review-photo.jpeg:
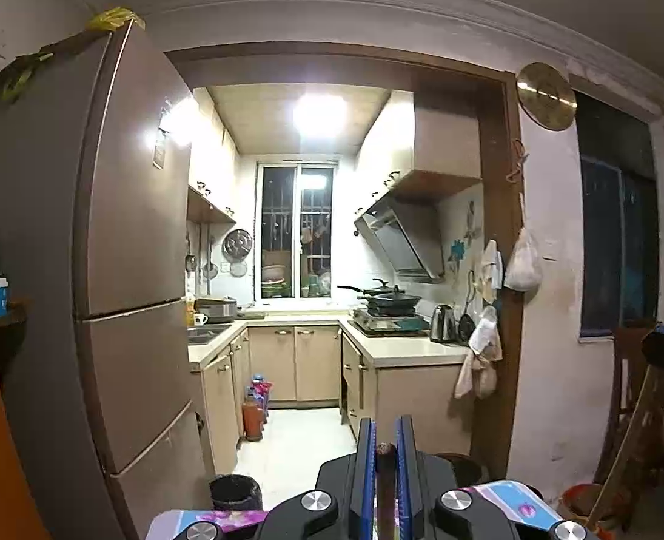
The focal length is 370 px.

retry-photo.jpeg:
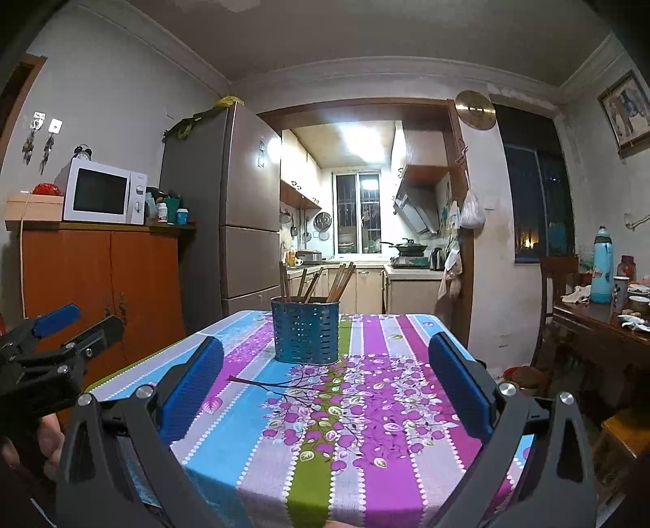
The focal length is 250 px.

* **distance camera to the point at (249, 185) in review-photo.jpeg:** 3.51 m
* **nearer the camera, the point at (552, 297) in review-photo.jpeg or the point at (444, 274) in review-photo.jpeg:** the point at (552, 297) in review-photo.jpeg
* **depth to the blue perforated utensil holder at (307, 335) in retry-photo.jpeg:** 0.52 m
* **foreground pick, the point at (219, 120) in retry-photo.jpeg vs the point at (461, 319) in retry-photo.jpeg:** the point at (219, 120) in retry-photo.jpeg
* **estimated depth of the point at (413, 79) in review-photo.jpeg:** 1.54 m
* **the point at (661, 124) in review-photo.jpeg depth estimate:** 1.59 m
